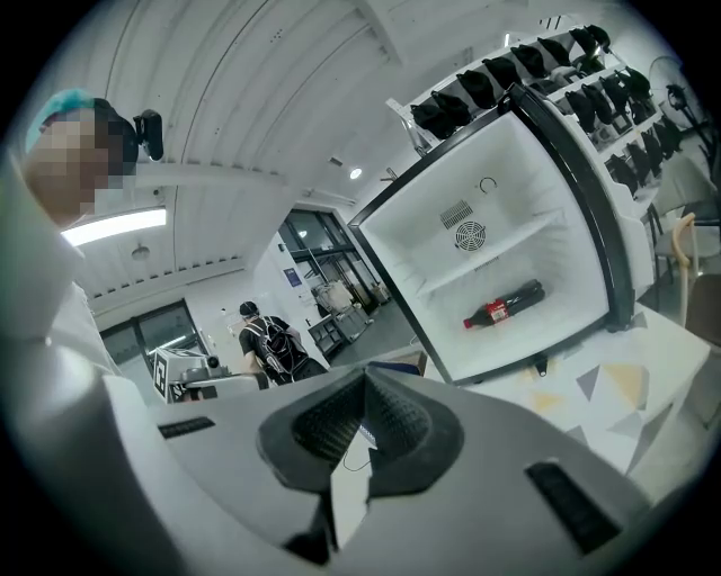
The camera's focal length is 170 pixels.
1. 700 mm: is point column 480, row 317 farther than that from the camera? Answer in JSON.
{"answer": false}
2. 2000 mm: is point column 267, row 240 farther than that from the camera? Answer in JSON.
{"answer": true}
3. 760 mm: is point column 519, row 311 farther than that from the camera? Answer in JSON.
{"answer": false}
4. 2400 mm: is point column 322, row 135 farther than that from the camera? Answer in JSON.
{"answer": false}
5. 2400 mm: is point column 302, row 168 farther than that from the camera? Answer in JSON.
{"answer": false}
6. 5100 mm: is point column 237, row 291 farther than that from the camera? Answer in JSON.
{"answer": false}
